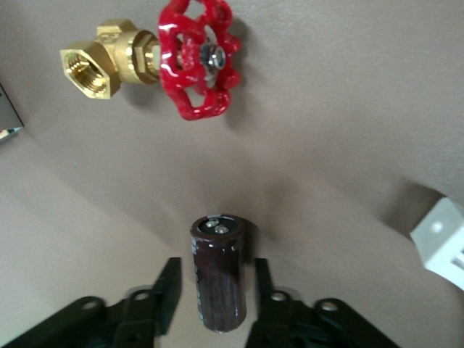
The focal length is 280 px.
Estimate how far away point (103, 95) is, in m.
0.13
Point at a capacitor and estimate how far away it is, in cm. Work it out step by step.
Position in the image: (219, 273)
Opposite edges: (218, 214), (218, 332)
Size in pixels = 332 − 214 = 118 px
True size ≈ 6.6 cm
Depth = focal length × true size / size in pixels = 280 × 6.6 / 118 = 15.7 cm
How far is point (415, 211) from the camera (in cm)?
13.5
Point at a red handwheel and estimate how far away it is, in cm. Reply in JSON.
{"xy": [196, 58], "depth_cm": 9.7}
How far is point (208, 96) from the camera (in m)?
0.11
